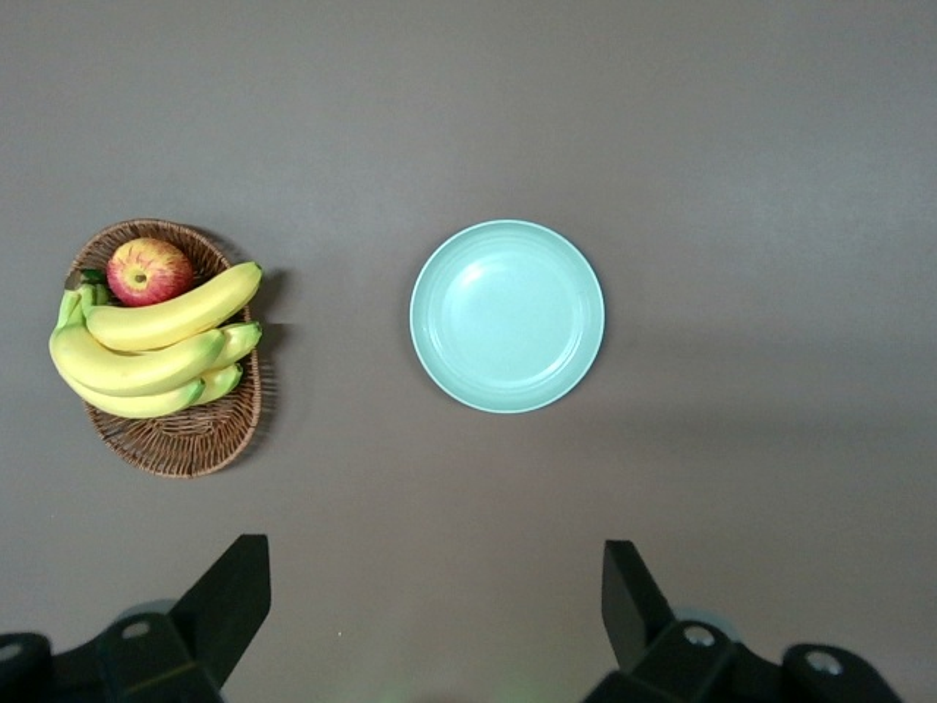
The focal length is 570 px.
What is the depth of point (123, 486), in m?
0.66
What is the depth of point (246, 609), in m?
0.14
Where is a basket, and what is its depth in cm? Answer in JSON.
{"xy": [191, 443], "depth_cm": 63.3}
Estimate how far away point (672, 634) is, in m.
0.11
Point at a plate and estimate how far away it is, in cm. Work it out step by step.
Pixel: (505, 303)
Opposite edges: (410, 316), (603, 316)
Size in the image = 603 - 410 = 193 px
Actual size ~ 19.8 cm
Depth = focal length * actual size / size in the image = 570 * 19.8 / 193 = 58.5 cm
